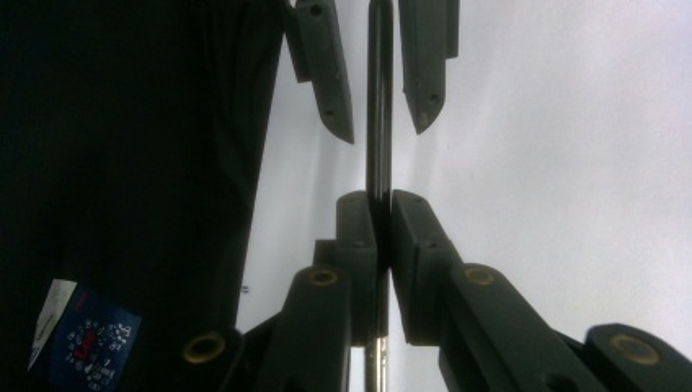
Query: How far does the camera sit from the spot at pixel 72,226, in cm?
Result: 18.0 cm.
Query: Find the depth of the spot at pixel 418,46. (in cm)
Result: 9.1 cm.
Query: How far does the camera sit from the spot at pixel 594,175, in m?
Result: 0.161 m.
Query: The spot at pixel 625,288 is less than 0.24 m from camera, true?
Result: Yes.
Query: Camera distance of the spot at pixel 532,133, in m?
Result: 0.160 m.
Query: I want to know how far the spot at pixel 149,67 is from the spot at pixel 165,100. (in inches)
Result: 0.7 in.
